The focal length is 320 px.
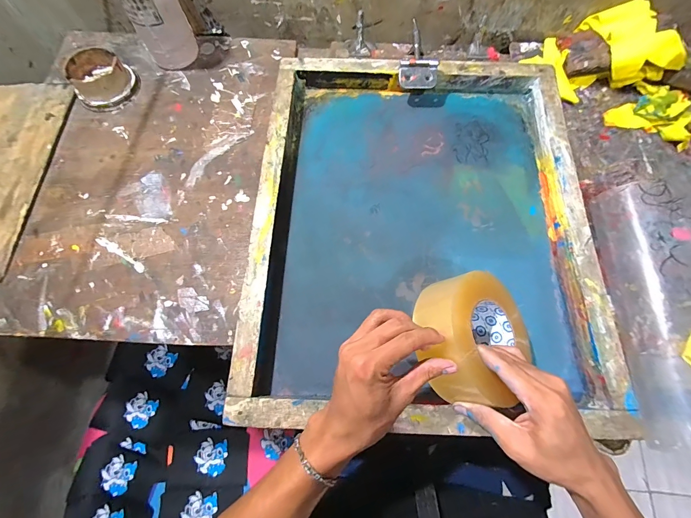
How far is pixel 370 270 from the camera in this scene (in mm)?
455

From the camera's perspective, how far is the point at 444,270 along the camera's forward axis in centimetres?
45.4

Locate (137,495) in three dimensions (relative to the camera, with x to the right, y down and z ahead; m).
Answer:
(-0.571, 0.648, 0.887)

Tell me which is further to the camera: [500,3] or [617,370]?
[500,3]

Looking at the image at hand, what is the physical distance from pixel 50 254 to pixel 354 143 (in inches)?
18.86

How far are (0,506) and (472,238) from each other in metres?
1.102

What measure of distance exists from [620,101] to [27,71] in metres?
1.152

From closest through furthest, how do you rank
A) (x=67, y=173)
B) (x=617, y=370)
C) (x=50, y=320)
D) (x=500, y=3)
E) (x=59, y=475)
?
(x=617, y=370) → (x=50, y=320) → (x=67, y=173) → (x=500, y=3) → (x=59, y=475)

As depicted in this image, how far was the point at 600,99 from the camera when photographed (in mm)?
558

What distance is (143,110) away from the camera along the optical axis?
1.806 ft

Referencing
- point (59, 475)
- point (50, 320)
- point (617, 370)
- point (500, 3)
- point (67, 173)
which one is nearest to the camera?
point (617, 370)

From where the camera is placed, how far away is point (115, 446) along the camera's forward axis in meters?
0.934

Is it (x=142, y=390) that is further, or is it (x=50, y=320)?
(x=142, y=390)

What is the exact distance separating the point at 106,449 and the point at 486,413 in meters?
1.100

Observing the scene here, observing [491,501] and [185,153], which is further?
[185,153]

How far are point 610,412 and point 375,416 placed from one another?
0.281m

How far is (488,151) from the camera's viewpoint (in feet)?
1.710

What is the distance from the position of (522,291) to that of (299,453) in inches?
13.74

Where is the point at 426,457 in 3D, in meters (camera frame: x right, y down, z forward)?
(0.107, 0.261, 0.426)

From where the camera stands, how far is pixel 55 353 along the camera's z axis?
32.43 inches

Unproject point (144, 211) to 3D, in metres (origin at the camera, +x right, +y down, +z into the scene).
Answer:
(-0.304, -0.071, 0.488)

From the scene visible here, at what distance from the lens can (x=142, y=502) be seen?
0.878 meters

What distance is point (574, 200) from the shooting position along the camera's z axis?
17.80 inches
